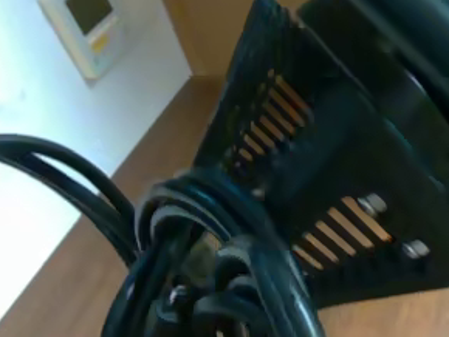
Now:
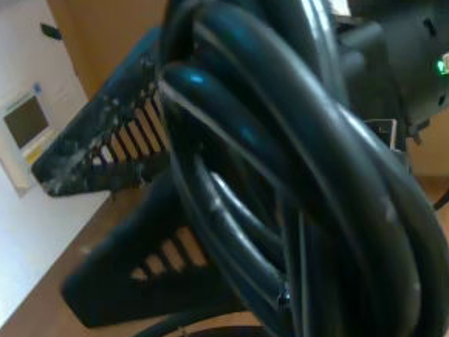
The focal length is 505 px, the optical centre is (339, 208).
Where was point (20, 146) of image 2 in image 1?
[85, 32]
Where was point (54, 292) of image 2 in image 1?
[128, 185]
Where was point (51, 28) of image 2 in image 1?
out of view
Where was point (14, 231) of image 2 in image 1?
[86, 122]
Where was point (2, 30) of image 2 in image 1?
out of view
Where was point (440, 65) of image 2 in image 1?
moved
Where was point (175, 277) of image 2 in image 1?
moved
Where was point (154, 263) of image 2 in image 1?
moved
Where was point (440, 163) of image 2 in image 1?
out of view
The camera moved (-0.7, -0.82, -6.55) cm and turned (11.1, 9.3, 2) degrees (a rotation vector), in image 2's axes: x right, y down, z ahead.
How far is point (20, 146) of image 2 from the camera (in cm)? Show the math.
Match in image 1: (85, 32)
Lens distortion: small
Corrected for the turn = (85, 32) rotated by (-11.1, -9.3, -2) degrees = (-17, 135)
Parallax in x = -17 - 20 = -37 px
Pixels from centre = -17 - 339 = -356 px
Depth = (focal length * move right - pixels from centre * move ahead) / parallax = (505 * (-0.7) - (-356) * (-6.55)) / (-37) = (-353.5 - 2331.8) / (-37) = -2685.3 / (-37) = 72.6 cm
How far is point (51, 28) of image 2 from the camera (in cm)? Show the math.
Match in image 1: out of view, so can't triangulate
Estimated depth ≈ 82.6 cm
